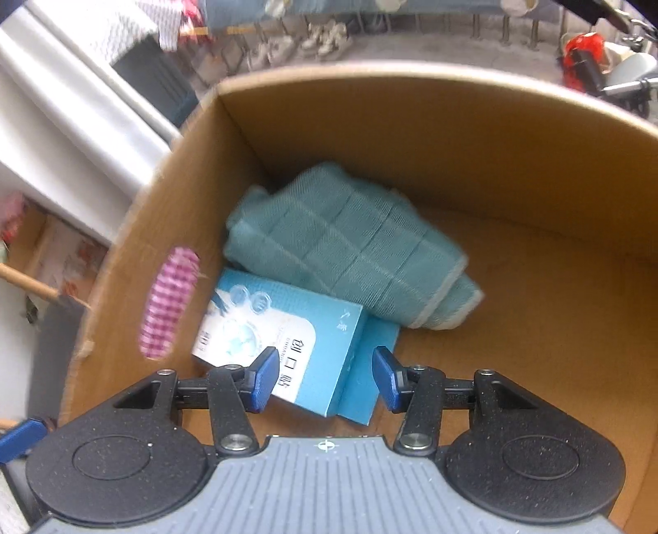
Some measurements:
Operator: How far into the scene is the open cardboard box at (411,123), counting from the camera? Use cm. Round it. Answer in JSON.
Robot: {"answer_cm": 16}
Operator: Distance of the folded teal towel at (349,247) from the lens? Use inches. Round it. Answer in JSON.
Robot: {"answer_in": 7}
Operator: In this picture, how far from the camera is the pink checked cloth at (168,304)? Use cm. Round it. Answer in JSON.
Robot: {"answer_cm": 17}
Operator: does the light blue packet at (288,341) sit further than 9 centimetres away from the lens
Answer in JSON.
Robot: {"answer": true}
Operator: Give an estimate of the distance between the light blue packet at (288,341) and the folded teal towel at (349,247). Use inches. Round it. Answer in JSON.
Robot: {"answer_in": 3}
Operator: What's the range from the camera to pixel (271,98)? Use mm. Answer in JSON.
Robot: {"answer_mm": 167}
